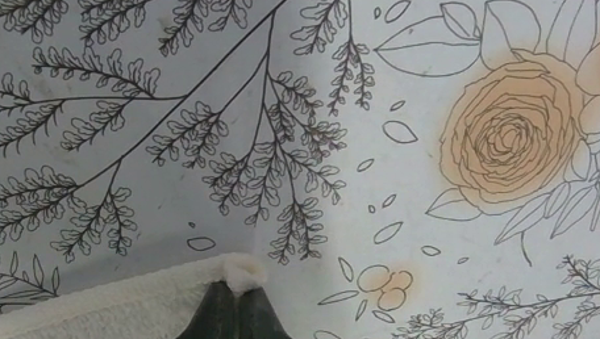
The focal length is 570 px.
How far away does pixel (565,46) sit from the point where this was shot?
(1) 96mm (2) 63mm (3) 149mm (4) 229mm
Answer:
(3) 149mm
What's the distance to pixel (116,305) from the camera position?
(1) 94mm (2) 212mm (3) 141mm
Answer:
(3) 141mm
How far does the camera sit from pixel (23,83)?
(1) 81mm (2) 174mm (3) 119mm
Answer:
(3) 119mm
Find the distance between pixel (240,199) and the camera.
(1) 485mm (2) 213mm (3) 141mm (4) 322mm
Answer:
(3) 141mm
